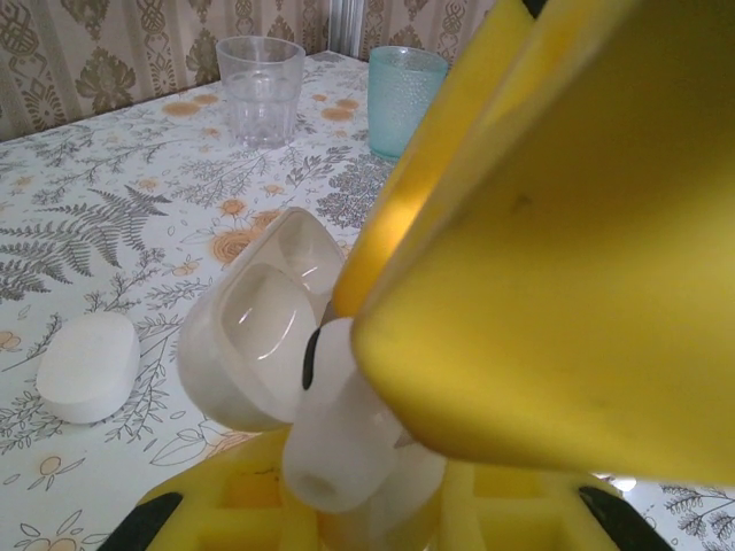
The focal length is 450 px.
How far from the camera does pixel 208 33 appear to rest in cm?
56.7

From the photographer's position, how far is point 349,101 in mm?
592

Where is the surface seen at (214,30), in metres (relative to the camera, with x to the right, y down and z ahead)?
(-0.202, -0.317, 0.571)

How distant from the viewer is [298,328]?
7.0 cm

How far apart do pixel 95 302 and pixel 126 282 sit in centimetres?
2.3

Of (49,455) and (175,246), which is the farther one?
(175,246)

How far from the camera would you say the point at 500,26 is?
7.7 cm

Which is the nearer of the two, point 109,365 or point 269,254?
point 269,254

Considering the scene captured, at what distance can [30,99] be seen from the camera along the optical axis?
0.430 meters

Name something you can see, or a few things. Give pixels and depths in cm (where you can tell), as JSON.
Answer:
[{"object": "clear plastic tumbler", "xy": [262, 86]}, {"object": "teal pebbled cup", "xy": [402, 98], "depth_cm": 42.6}]

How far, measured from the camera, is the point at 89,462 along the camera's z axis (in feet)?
0.691

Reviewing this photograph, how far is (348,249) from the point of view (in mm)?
356

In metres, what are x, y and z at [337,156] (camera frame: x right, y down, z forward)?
(-0.036, -0.126, 0.473)

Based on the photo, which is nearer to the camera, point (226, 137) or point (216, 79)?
point (226, 137)

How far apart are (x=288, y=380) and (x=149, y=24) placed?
1.899 ft

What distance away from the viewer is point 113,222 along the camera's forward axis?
1.133 ft

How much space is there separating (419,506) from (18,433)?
0.798 ft

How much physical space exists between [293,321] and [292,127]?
44.2 cm
